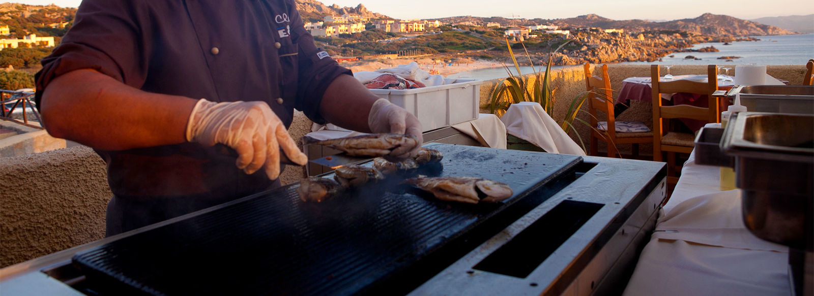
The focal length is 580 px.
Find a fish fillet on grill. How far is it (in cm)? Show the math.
Position in the image: (371, 144)
Edges: (313, 143), (420, 143)
Apparent size = 420 - 313 = 107 px
Real size ≈ 20.7 cm
Distance = focal length · real size / apparent size = 580 · 20.7 / 107 = 112.2 cm
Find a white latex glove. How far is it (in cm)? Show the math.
Position in the image: (244, 133)
Edges: (192, 111), (307, 160)
Apparent size = √((307 - 192)² + (160 - 111)²) = 125 px
Real size ≈ 18.4 cm
Distance = focal length · real size / apparent size = 580 · 18.4 / 125 = 85.4 cm
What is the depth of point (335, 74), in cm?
135.1
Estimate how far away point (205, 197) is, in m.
1.127
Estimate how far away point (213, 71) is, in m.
1.155
